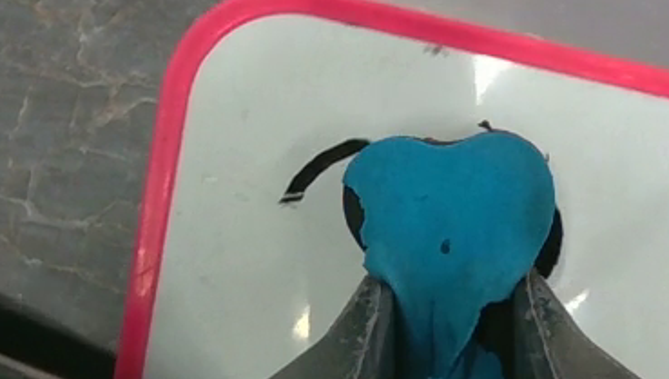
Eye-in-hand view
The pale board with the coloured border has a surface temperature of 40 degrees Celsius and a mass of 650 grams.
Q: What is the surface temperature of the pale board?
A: 40 degrees Celsius
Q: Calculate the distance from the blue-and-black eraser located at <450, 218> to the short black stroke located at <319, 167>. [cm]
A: 2.9 cm
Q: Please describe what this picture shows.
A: The picture shows a gripper holding a worn blue and black item over a pale board with a pinkish-red border, which bears a curved black mark and rests on a grey, veined surface.
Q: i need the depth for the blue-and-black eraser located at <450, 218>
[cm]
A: 13.3 cm
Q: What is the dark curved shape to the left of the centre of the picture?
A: It is a curved black mark on the pale surface.
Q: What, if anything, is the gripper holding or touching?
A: The gripper is holding a blue and black item with a worn, uneven edge.
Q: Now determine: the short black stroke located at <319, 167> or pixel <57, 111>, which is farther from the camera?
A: Pixel <57, 111>
